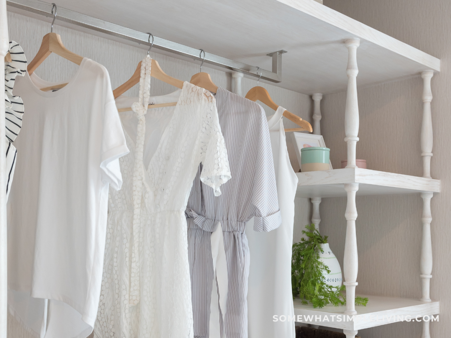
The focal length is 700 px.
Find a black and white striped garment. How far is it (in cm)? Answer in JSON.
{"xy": [12, 106], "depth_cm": 184.9}
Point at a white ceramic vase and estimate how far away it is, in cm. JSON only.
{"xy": [331, 266], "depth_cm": 280.1}
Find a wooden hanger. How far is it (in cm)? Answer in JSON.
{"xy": [51, 48], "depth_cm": 207.2}
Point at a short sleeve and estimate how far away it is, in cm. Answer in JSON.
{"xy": [264, 182], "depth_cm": 222.0}
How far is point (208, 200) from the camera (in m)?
2.31
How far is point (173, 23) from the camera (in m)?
2.44
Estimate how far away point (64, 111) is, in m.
2.02
